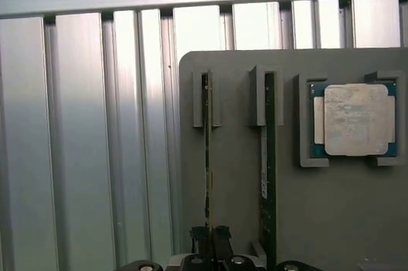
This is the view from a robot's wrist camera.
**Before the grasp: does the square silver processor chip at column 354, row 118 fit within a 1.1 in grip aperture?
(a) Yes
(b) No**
b

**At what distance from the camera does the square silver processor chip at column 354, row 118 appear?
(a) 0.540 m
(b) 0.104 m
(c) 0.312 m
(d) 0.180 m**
d

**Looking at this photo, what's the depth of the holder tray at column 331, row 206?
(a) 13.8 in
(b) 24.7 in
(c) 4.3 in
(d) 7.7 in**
d

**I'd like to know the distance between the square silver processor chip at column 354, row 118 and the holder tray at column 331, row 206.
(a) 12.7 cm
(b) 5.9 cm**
b

